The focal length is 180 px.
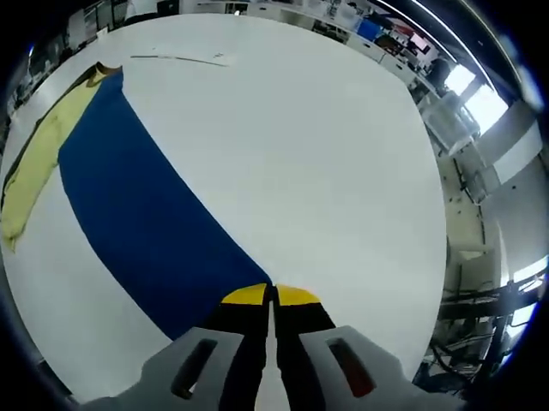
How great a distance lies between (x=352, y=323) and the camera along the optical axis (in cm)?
12.2

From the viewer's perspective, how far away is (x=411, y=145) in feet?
0.81

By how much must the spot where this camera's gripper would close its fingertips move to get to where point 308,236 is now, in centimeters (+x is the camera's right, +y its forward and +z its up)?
(1.9, 1.7, 3.0)

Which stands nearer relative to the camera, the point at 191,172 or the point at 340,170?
the point at 191,172

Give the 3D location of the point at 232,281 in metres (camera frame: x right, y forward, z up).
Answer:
(-0.027, 0.121, -0.055)

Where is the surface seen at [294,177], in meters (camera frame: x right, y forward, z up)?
(0.022, 0.164, 0.026)

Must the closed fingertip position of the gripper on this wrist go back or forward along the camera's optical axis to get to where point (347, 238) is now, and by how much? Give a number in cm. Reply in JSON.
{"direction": "forward", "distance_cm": 2.4}

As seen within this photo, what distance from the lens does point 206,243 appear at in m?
0.13

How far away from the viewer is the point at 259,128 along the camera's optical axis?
0.18 metres

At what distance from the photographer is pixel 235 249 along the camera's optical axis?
13.0 centimetres

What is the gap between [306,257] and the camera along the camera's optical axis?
0.14 meters

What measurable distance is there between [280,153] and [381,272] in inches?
6.10

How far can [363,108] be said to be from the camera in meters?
0.25

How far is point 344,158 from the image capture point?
0.617ft

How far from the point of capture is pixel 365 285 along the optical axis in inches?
5.41

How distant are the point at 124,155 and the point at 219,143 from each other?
4.13 inches

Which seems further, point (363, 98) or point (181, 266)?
point (363, 98)

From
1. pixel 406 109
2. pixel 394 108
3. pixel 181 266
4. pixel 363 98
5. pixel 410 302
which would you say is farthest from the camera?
pixel 406 109

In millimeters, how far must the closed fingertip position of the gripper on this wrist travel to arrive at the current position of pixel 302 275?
14

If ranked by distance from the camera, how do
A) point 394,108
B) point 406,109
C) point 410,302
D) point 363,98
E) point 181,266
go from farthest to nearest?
point 406,109 > point 394,108 > point 363,98 > point 410,302 > point 181,266

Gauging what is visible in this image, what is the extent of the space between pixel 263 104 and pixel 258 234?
159 millimetres

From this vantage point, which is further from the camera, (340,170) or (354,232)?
(340,170)

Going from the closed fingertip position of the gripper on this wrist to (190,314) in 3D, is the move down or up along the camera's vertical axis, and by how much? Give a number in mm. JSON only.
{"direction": "down", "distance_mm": 23}

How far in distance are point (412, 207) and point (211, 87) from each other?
311 millimetres

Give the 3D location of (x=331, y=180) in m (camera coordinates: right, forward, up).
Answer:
(0.060, 0.172, 0.025)

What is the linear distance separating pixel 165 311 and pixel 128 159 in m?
0.14

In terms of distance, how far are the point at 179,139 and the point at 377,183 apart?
221 millimetres
